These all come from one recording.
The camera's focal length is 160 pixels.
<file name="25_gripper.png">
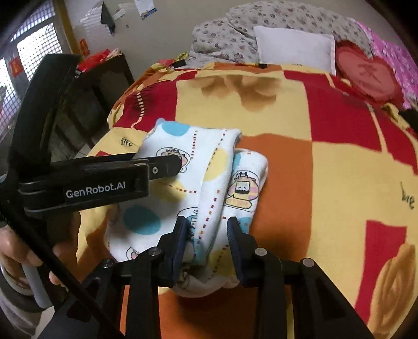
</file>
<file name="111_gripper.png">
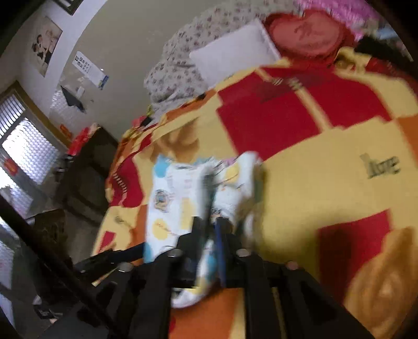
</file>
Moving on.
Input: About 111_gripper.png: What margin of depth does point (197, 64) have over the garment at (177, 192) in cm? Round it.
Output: 47 centimeters.
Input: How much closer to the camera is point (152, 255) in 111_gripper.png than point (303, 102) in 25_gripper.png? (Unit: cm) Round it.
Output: 3 centimeters.
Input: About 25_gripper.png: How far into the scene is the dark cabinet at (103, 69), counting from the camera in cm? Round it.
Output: 103 centimeters.
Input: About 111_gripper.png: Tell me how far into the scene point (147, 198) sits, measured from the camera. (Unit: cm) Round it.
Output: 34 centimeters.
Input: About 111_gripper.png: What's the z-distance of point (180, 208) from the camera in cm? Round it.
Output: 15 centimeters.
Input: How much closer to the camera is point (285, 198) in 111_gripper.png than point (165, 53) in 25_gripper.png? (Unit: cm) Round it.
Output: 90 centimeters.
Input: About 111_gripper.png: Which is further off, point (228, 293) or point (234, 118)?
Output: Point (234, 118).
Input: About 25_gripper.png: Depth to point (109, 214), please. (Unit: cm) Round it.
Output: 13 centimeters.
